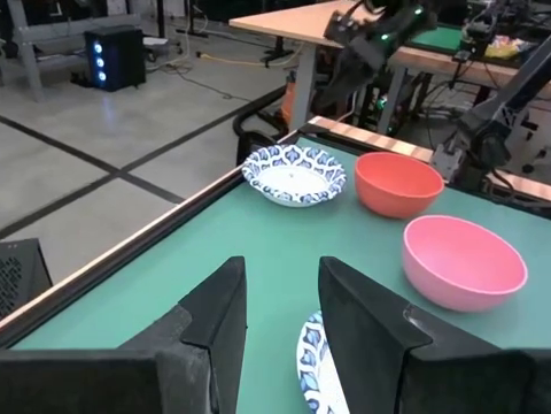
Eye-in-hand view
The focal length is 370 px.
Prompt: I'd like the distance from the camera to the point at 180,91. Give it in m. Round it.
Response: 3.31 metres

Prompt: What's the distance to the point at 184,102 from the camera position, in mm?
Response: 3069 millimetres

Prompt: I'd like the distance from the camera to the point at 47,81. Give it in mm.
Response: 3262 millimetres

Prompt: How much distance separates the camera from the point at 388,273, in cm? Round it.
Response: 57 centimetres

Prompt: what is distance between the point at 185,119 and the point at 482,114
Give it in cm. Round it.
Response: 238 centimetres

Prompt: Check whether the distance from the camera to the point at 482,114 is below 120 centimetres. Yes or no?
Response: yes

